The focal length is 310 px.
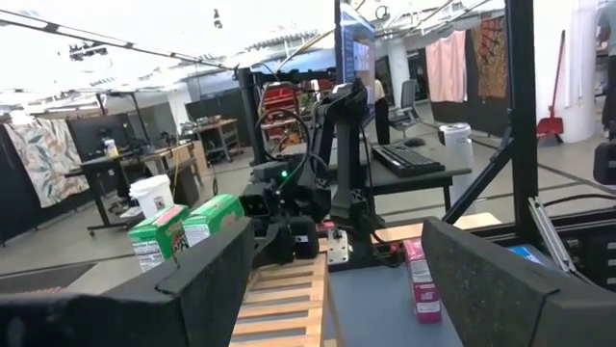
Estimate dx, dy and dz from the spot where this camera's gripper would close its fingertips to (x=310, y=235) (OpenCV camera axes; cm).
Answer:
(-1.1, 6.9, 35.8)

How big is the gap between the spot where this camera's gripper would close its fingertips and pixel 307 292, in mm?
300

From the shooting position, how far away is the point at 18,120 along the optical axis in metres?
4.169

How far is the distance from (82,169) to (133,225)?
880 millimetres

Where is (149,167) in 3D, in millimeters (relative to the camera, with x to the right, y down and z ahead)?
(-2231, -128, 4298)

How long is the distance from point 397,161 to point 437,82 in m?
4.855

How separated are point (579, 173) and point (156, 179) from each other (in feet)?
14.626

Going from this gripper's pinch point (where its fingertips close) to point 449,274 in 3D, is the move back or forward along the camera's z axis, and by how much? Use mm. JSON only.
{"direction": "back", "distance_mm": 22}

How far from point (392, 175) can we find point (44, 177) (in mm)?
5116

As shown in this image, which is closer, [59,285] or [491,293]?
[491,293]

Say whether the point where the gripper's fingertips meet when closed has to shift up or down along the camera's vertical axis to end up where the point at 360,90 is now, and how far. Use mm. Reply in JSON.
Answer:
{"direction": "up", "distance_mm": 199}

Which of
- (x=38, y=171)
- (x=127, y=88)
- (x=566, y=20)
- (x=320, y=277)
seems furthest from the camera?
(x=127, y=88)

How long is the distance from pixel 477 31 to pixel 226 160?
178.14 inches

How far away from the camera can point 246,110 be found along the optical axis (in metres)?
1.175

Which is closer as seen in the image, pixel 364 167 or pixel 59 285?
pixel 364 167

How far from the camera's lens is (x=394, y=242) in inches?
29.29

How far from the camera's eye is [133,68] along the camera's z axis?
184.11 inches

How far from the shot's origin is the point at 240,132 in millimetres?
5389

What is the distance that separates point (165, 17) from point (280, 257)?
16.097 feet

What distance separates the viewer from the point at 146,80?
4782 mm

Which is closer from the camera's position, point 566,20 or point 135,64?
point 566,20

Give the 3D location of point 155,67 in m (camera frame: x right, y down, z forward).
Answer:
(-2.386, -1.666, 4.755)

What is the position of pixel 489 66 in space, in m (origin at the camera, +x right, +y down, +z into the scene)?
(2.651, -1.637, 4.583)

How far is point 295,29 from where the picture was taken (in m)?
4.920

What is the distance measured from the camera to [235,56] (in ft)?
16.287

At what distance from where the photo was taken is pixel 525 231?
2.168 ft

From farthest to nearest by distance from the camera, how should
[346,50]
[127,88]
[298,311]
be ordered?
[127,88], [346,50], [298,311]
